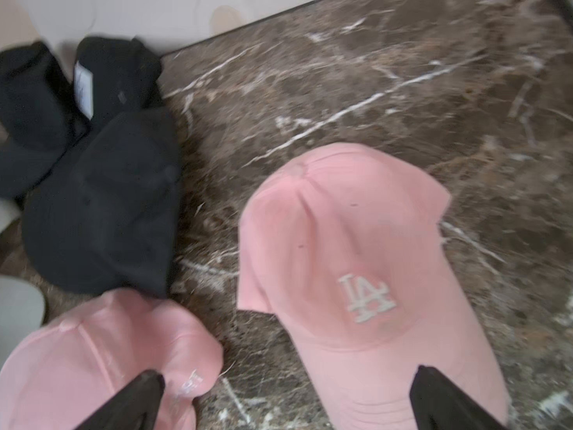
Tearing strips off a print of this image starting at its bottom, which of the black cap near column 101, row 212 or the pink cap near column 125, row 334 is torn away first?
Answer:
the pink cap
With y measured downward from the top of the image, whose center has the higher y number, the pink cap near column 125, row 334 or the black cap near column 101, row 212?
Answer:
the pink cap
